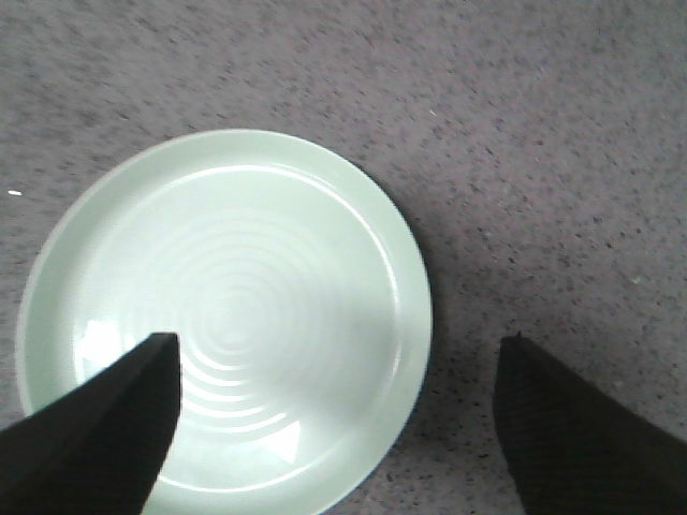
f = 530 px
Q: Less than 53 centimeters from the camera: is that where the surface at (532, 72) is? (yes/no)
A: Yes
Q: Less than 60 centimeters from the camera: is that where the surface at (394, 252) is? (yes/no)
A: Yes
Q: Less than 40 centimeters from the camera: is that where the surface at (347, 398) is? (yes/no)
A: Yes
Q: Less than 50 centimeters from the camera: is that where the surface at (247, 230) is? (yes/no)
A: Yes
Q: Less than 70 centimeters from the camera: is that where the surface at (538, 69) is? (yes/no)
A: Yes
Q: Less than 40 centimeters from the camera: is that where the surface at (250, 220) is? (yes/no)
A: Yes
